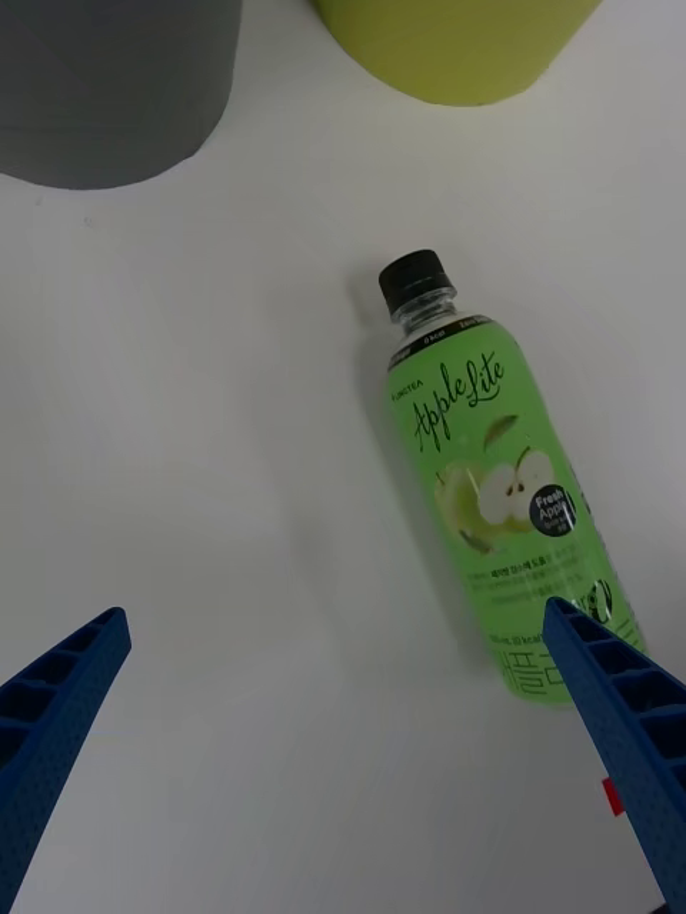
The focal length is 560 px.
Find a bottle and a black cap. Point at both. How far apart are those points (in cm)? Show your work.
Bottle: at (470, 414), depth ≈ 22.8 cm
Black cap: at (415, 274), depth ≈ 25.0 cm
Offset in the image plane ≈ 6.7 cm
Depth offset = 25.0 − 22.8 = 2.2 cm
Straight-line distance = √(offset in the image plane² + depth offset²) = √(6.7² + 2.2²) = 7.1 cm
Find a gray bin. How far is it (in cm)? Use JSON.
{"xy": [70, 93], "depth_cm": 20.7}
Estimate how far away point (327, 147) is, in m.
0.30
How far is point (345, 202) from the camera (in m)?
0.30
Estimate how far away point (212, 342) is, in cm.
27.1
